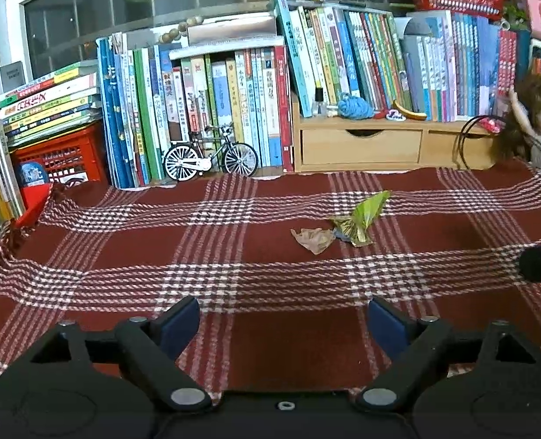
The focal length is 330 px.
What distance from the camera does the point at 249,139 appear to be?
0.587 m

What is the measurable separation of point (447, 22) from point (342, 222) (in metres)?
0.432

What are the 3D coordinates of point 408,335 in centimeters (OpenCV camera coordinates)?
(4.6, 3.9, 9.8)

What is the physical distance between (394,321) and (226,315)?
0.214 metres

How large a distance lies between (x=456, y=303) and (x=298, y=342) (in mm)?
165

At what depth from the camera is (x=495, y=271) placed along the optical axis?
0.311 metres

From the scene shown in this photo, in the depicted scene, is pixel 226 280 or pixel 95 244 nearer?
pixel 226 280

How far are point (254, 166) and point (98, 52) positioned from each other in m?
0.349

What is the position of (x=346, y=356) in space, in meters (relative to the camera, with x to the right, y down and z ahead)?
(0.062, 0.114, 0.251)

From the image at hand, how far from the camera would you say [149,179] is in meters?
0.594

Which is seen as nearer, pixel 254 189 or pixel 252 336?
pixel 252 336

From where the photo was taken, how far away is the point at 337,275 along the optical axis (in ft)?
1.097

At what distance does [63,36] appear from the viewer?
664 mm

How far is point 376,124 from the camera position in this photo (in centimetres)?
53.9

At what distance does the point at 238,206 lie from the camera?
0.467m

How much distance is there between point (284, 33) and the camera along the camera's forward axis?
1.624 feet

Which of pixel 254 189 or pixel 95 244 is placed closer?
pixel 95 244

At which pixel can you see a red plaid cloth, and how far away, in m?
(244,253), 0.373 m
